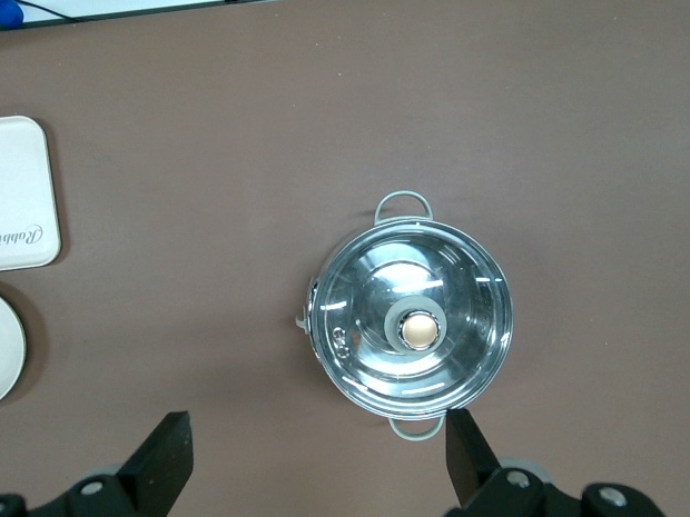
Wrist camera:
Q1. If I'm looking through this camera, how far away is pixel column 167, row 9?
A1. approx. 24.8 in

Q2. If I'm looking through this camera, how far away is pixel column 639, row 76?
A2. approx. 24.8 in

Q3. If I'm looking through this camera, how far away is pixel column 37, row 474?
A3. approx. 25.7 in

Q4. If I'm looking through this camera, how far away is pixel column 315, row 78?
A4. approx. 24.9 in

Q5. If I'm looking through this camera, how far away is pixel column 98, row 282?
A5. approx. 25.3 in

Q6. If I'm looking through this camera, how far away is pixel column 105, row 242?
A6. approx. 25.2 in

